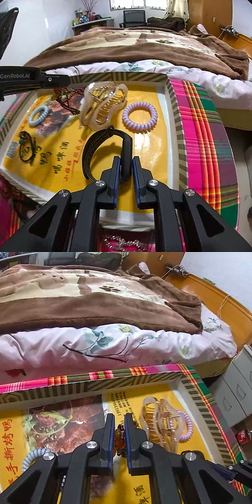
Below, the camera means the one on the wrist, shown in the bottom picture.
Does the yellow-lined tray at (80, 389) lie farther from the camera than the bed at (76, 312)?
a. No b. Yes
a.

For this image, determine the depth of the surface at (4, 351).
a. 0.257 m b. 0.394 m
a.

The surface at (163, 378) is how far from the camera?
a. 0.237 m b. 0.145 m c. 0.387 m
a.

